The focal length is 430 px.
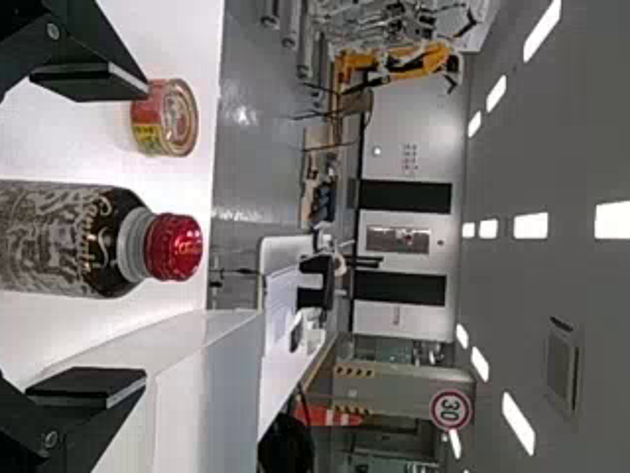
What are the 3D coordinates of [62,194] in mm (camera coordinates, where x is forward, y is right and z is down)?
(227, -130, -22)

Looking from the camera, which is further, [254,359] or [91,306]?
[254,359]

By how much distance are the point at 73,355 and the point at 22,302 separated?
6.9 centimetres

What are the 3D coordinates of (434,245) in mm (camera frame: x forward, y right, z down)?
(7719, 2200, 164)

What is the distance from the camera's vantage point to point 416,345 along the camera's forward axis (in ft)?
26.312

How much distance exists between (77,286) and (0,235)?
46 millimetres

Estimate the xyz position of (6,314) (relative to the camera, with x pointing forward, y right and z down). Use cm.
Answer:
(29.2, -20.1, 5.1)

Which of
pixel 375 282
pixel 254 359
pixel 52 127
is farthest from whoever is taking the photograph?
pixel 375 282

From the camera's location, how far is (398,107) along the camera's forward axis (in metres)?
7.557

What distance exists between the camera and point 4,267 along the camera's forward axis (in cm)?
22.8

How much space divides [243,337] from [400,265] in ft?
24.094

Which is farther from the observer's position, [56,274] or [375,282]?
[375,282]

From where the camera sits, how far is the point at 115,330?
404 millimetres

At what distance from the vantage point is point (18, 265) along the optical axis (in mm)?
225

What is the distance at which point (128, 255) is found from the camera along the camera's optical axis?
0.225 m

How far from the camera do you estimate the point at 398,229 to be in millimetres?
7655

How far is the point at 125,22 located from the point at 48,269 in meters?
0.276

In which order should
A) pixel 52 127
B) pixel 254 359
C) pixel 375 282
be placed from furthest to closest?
pixel 375 282
pixel 254 359
pixel 52 127

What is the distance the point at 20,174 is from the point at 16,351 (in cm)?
12.0

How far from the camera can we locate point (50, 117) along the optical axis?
31.8 cm

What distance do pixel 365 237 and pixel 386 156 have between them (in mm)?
1517

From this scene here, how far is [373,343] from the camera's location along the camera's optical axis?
25.574ft

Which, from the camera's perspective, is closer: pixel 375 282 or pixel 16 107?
pixel 16 107
